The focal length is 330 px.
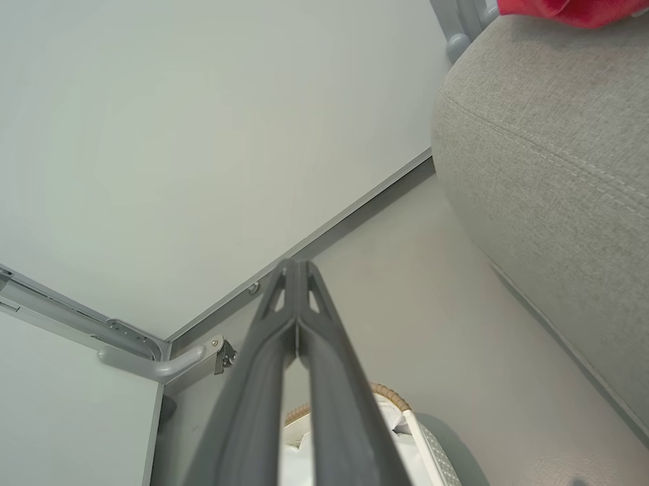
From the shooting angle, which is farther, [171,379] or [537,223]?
[171,379]

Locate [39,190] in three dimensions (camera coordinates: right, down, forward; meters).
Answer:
(-0.534, -0.099, 0.555)

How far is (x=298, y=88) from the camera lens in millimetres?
565

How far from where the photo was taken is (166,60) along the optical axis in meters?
0.491

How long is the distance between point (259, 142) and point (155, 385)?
62.5cm

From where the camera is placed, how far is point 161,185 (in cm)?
61.0

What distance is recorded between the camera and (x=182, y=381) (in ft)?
2.733

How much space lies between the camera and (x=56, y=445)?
0.516 metres

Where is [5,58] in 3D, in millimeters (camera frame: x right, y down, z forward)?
(-476, -280, 425)

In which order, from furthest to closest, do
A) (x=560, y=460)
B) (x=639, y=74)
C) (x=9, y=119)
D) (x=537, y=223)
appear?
(x=9, y=119) → (x=560, y=460) → (x=537, y=223) → (x=639, y=74)

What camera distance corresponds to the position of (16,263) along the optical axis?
24.82 inches

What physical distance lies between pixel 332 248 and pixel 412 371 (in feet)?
1.160

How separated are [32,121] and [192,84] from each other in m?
0.276

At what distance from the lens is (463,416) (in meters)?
0.462

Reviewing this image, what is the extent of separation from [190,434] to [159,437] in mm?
124

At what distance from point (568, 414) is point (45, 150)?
0.854 meters

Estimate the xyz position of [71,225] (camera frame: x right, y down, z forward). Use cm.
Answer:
(-51.3, -3.6, 61.2)

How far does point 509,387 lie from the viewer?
45.1cm

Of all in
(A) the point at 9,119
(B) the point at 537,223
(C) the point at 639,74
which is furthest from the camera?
(A) the point at 9,119

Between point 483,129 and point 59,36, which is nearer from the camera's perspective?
point 483,129

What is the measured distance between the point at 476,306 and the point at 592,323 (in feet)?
0.985

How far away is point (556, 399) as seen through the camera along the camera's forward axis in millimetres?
418

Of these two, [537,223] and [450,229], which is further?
[450,229]
